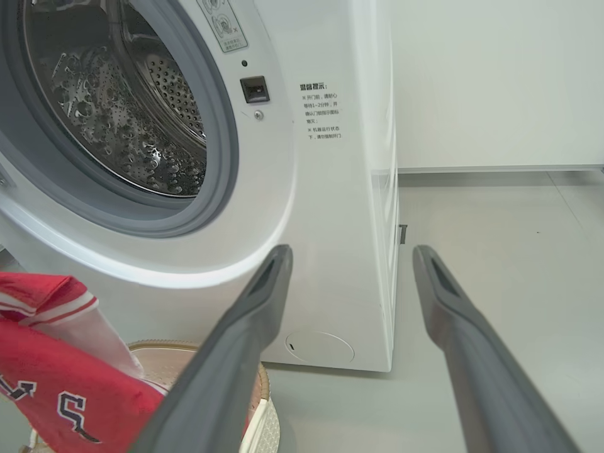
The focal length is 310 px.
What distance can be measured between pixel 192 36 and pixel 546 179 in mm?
972

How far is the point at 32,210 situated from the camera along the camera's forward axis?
0.45m

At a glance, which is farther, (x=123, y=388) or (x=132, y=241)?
(x=132, y=241)

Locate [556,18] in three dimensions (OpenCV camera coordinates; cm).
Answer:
(52.8, -43.7, 60.1)

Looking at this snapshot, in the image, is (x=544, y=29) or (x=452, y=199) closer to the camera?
(x=544, y=29)

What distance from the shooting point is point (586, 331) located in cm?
45.1

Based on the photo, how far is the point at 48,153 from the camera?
1.417ft

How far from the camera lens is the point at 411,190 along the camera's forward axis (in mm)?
935

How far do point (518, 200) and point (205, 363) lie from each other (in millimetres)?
936

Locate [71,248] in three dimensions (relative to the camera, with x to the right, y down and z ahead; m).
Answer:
(-0.316, 0.032, 0.456)

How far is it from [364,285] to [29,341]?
0.29 meters

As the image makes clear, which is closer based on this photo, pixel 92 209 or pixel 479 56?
pixel 92 209

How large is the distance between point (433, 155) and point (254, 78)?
708 mm

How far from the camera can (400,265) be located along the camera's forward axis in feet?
2.24

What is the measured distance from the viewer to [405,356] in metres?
0.50

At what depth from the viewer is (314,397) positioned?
48.0 centimetres

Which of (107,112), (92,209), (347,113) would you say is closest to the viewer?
(347,113)

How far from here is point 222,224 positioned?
36.8 centimetres

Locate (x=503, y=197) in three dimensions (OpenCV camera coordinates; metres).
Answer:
(0.554, -0.084, 0.806)

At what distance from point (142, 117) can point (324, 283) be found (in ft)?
1.70

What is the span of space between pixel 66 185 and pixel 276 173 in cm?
30.5

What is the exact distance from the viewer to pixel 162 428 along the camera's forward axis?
0.179 ft

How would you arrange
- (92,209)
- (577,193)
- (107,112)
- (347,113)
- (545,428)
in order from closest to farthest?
(545,428), (347,113), (92,209), (107,112), (577,193)
